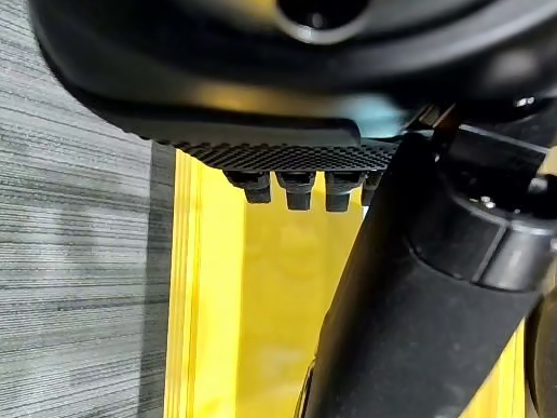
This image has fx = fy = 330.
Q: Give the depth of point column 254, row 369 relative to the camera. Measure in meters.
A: 0.55 meters.
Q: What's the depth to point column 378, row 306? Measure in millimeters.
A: 66 millimeters, roughly.
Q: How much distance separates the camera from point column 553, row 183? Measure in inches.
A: Depth: 2 inches.
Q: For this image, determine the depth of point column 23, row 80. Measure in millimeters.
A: Estimated at 518 millimeters.
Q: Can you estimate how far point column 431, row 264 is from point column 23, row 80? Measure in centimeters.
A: Around 63 centimeters.
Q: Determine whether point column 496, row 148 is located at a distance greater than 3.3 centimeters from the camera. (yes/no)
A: Yes.
